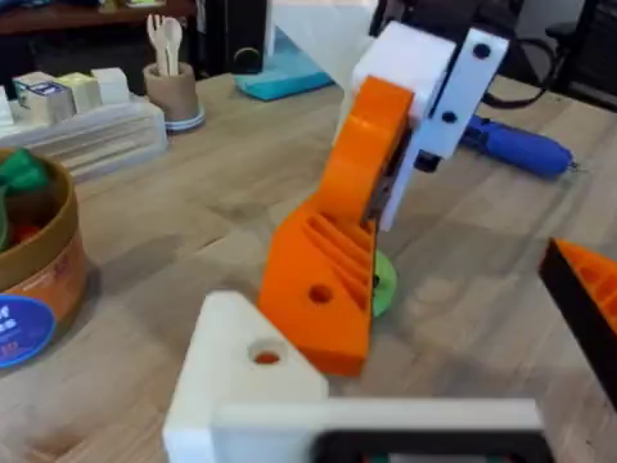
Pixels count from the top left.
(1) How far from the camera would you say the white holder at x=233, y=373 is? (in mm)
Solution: 102
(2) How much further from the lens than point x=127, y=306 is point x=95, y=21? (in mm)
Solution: 1004
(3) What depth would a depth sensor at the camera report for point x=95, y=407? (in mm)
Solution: 300
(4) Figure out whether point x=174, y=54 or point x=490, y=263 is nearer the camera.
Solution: point x=490, y=263
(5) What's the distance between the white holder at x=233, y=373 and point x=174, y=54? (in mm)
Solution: 568
